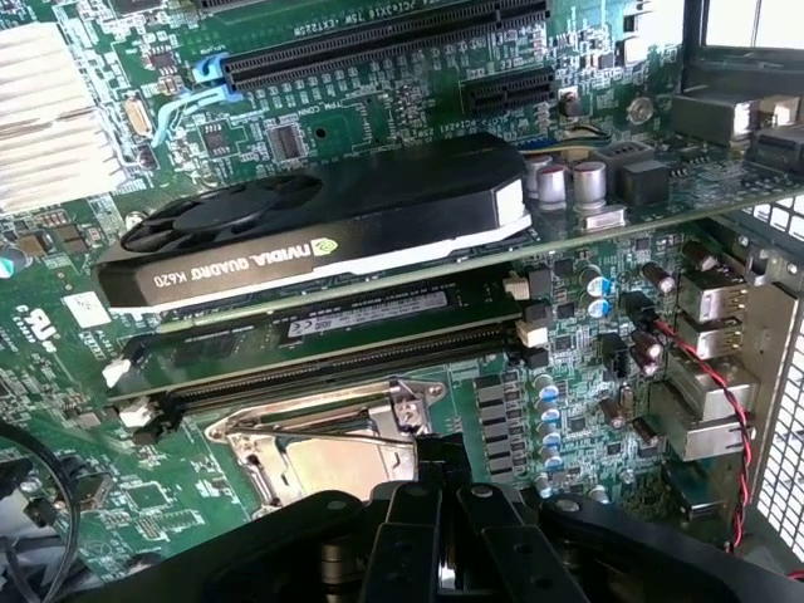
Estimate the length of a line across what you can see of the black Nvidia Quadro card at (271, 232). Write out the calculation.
Physical size ≈ 8.6 cm
Edge pixels: (95, 268), (521, 183)
Size in pixels = sqrt((521 - 95)^2 + (268 - 183)^2) = 434 px
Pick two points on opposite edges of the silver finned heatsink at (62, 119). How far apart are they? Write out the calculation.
Physical size ≈ 4.4 cm
Edge pixels: (62, 37), (62, 202)
Size in pixels = 202 - 37 = 165 px
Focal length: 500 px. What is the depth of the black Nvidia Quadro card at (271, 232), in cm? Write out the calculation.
Depth = focal length * physical size / size in pixels = 500 * 8.6 / 434 = 9.9 cm
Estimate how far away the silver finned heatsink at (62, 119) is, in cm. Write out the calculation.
Depth = focal length * physical size / size in pixels = 500 * 4.4 / 165 = 13.3 cm
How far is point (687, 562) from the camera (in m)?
0.079
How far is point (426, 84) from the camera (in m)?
0.147
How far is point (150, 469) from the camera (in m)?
0.218
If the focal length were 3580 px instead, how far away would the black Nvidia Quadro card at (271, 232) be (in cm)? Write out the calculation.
Depth = focal length * physical size / size in pixels = 3580 * 8.6 / 434 = 70.9 cm
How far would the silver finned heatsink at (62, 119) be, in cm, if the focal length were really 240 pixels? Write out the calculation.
Depth = focal length * physical size / size in pixels = 240 * 4.4 / 165 = 6.4 cm
